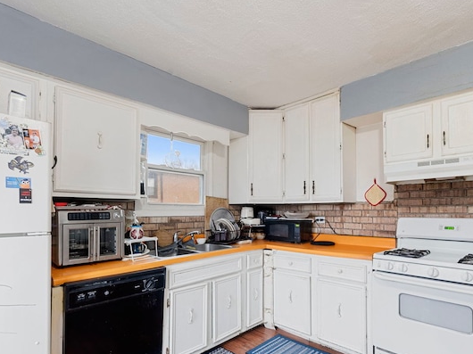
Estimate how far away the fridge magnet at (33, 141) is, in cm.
142.2
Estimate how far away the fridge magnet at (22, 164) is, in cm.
138.2
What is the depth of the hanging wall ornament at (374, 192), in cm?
284.0
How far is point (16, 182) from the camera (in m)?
1.369
